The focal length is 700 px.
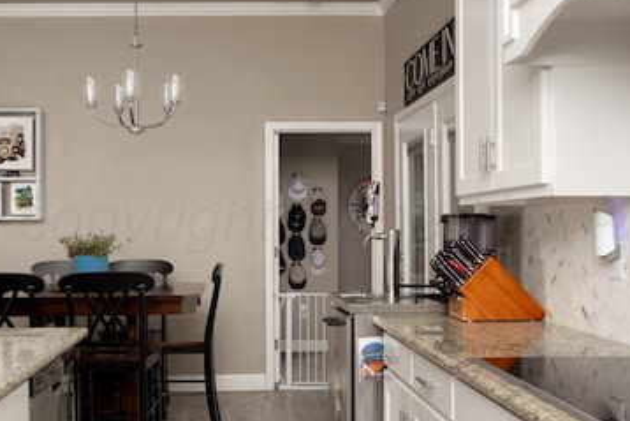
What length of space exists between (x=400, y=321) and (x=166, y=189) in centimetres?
303

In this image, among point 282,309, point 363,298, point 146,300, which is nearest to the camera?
point 363,298

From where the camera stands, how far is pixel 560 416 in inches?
51.5

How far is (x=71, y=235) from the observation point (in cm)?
517

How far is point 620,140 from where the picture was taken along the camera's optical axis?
6.72 ft

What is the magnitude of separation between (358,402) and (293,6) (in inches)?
135

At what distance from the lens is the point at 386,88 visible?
17.8 ft

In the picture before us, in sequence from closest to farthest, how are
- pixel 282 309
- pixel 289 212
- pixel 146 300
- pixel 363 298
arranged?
pixel 363 298 → pixel 146 300 → pixel 282 309 → pixel 289 212

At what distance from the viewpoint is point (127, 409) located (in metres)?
4.05

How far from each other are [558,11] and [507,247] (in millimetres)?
1547

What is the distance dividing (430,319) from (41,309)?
2229mm

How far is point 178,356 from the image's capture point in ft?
17.4

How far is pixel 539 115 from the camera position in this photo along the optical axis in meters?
2.05

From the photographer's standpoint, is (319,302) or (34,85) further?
(319,302)

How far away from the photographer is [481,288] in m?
2.56

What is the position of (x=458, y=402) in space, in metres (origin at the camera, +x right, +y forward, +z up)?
(0.37, 1.88, -0.51)

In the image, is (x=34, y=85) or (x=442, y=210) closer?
(x=442, y=210)

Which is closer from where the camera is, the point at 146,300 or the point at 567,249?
the point at 567,249

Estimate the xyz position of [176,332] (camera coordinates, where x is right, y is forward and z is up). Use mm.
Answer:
(-1058, 5281, -927)

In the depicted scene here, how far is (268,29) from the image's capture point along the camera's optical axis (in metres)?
5.41

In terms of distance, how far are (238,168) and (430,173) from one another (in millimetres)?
1736

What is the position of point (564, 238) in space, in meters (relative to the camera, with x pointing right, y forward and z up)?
(0.88, 2.56, -0.10)

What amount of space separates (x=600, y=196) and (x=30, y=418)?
1.72 m
